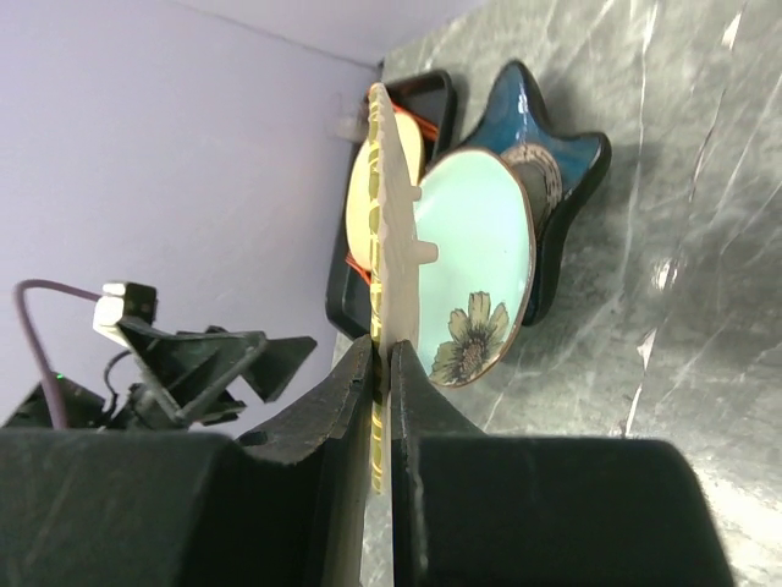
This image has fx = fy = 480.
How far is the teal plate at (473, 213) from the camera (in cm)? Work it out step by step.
Real span ≈ 18.1 cm
Opposite edges: (473, 148), (477, 375)
Apparent span = √((477 − 473)² + (375 − 148)²) = 227 px
Distance from the camera = focal length × real span / apparent span = 480 × 18.1 / 227 = 38.3 cm
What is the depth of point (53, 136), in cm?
58.1
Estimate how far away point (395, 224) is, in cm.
15.0
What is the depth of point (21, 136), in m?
0.567
